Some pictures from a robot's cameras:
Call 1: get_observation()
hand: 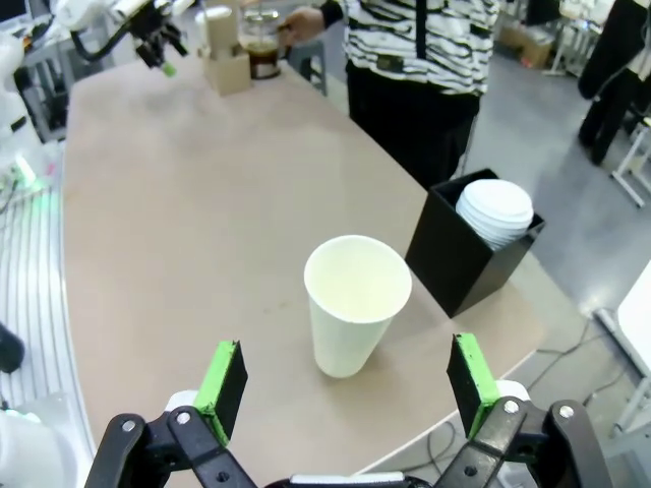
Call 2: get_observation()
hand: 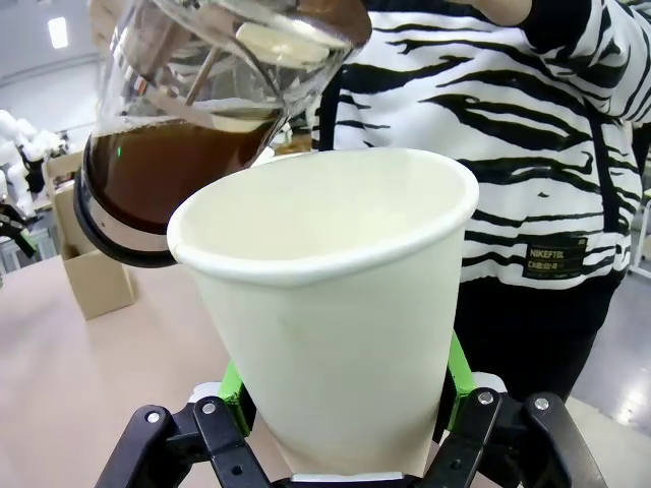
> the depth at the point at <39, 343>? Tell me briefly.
The depth is 383mm.
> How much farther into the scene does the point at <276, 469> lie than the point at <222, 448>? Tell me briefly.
About 146mm.
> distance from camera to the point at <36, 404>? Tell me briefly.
Roughly 276mm.
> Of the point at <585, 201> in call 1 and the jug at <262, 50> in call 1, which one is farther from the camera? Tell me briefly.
The point at <585, 201> in call 1 is more distant.
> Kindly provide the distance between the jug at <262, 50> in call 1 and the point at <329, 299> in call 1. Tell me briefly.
About 716mm, straight-line.
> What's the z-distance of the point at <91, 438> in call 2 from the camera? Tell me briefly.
Looks like 245mm.
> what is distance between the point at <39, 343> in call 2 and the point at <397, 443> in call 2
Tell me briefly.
Close to 502mm.
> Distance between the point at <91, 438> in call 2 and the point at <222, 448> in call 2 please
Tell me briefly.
Somewhere around 266mm.
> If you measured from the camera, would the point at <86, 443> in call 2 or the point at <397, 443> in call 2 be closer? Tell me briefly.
The point at <397, 443> in call 2, I think.
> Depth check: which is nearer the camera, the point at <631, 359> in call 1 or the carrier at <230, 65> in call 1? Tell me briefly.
The closer one is the carrier at <230, 65> in call 1.
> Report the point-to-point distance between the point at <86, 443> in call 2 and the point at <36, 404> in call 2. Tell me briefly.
Estimated: 105mm.
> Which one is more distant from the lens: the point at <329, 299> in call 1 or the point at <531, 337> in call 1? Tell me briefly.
Looks like the point at <531, 337> in call 1.
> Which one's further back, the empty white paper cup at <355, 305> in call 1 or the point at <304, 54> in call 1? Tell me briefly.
I think the point at <304, 54> in call 1.
